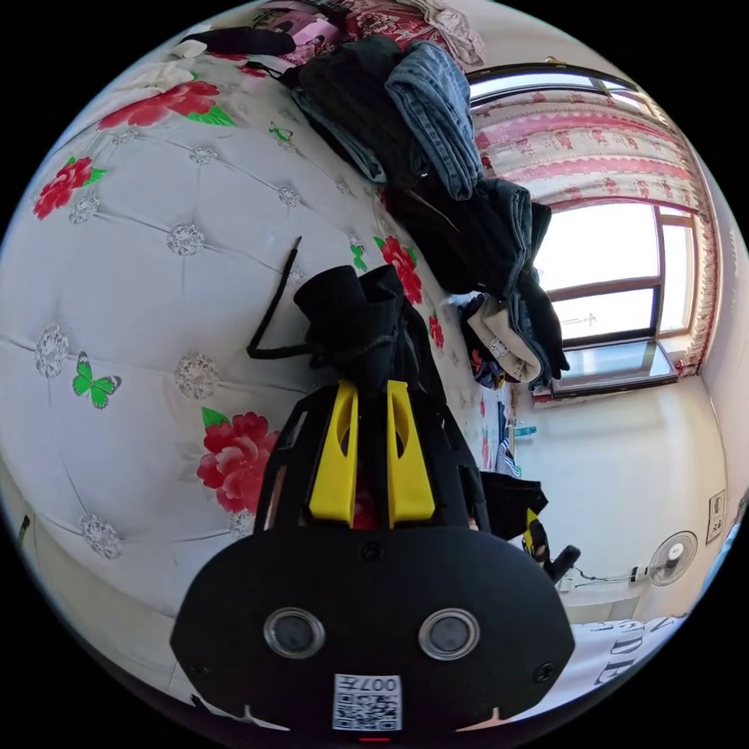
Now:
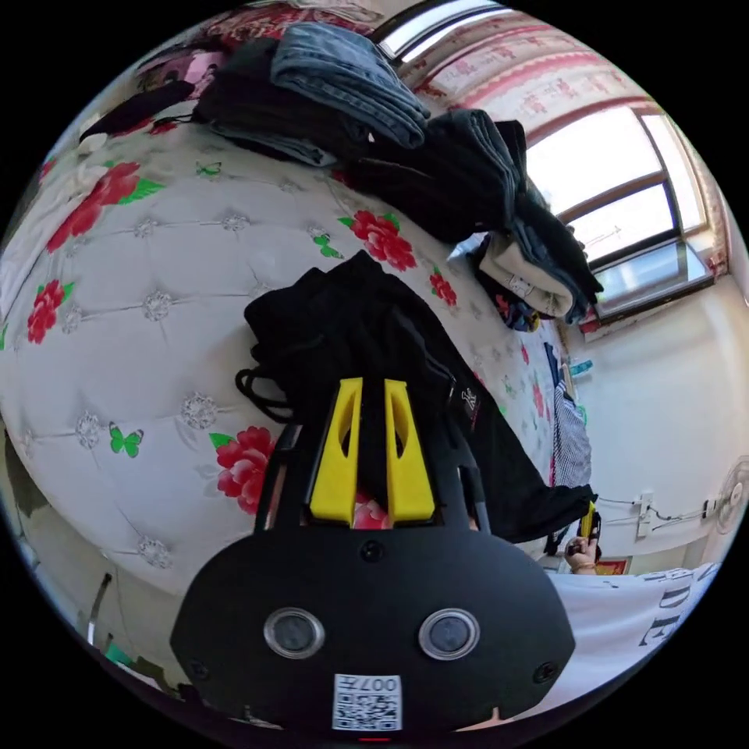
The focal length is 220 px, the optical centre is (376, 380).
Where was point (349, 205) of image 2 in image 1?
[384, 228]
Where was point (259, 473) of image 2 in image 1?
[247, 467]
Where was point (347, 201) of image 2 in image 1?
[383, 223]
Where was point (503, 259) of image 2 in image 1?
[491, 321]
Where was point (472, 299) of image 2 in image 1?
[454, 347]
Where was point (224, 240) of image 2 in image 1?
[274, 208]
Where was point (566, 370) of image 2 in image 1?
[511, 431]
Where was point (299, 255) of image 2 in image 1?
[334, 255]
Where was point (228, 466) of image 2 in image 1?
[215, 451]
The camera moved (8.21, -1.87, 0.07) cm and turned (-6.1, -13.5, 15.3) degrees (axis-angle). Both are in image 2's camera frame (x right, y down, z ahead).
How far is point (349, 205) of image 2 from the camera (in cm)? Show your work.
Same point in image 1: (384, 228)
Lens distortion: too large to triangulate
Depth by eye ≈ 43.9 cm
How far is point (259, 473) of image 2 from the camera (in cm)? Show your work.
Same point in image 1: (247, 467)
Lens distortion: too large to triangulate
Depth by eye ≈ 23.0 cm
